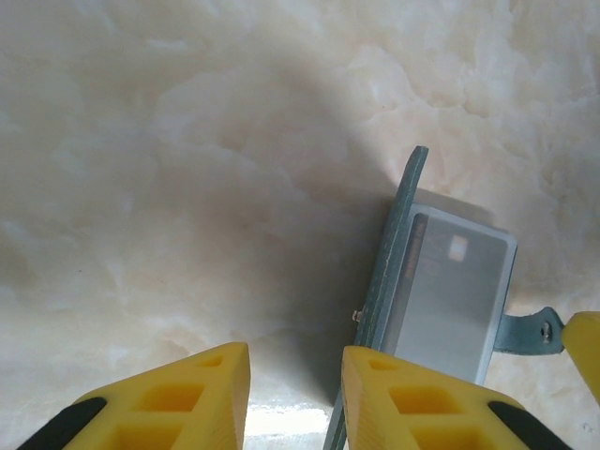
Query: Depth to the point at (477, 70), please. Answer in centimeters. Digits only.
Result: 19.0
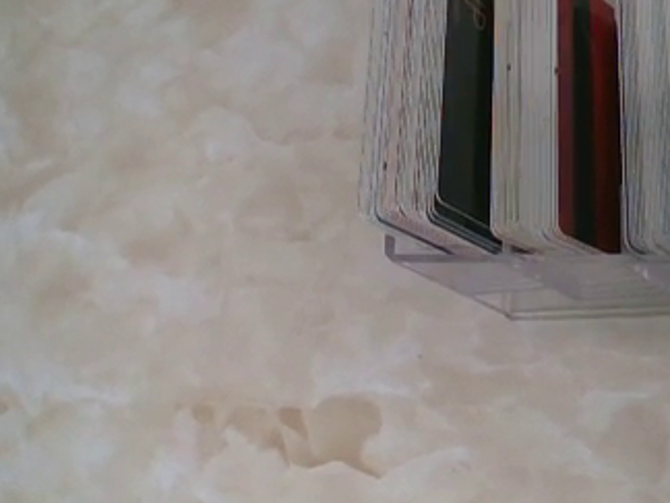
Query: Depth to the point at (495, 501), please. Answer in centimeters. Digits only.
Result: 26.0
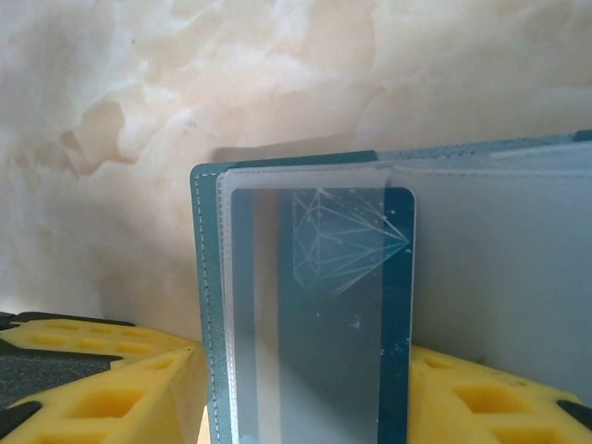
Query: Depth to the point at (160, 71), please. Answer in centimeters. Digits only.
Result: 12.8
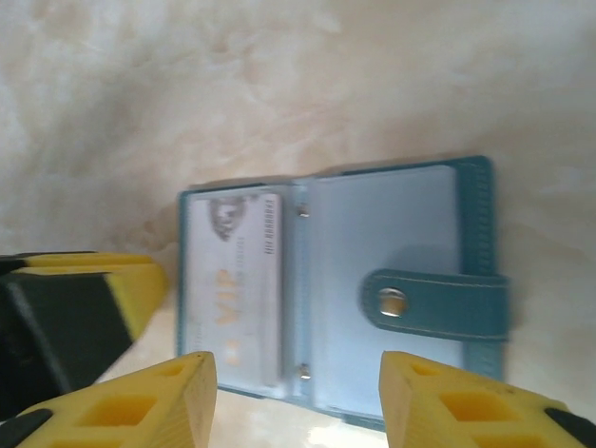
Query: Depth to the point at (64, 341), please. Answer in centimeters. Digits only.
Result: 15.4
